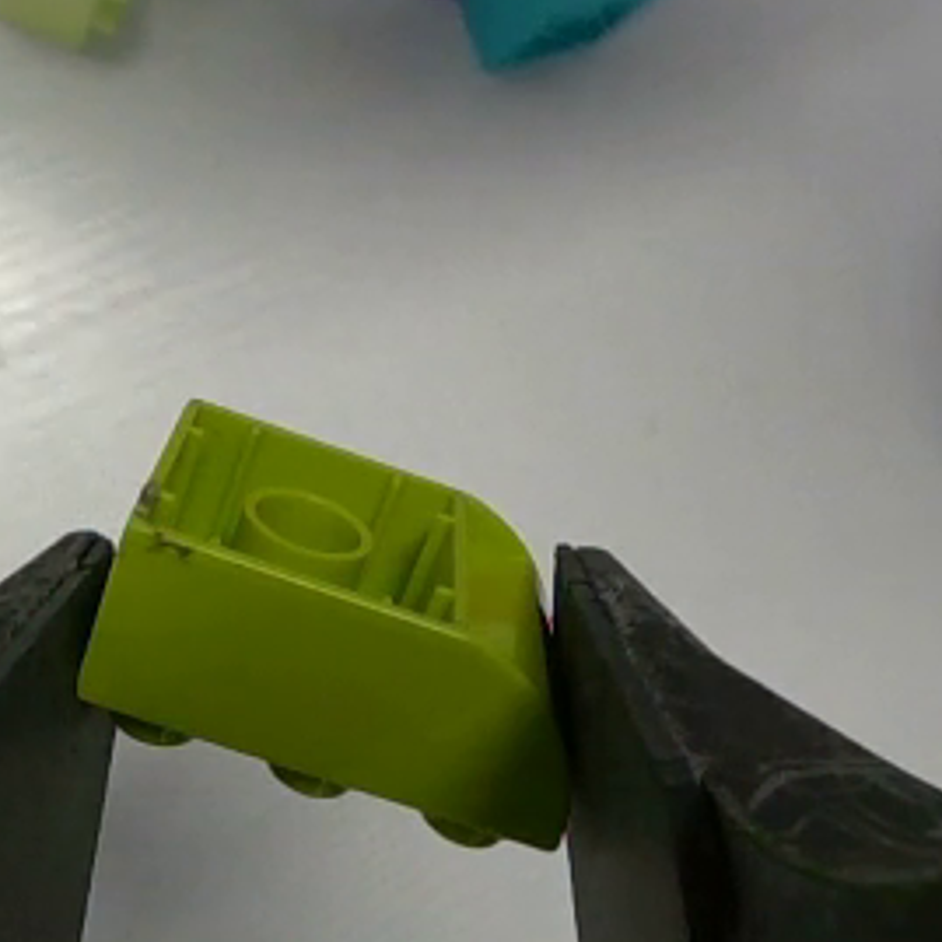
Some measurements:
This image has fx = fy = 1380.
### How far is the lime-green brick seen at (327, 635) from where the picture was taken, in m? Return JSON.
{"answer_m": 0.119}

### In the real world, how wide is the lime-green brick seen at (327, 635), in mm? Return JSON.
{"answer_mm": 40}

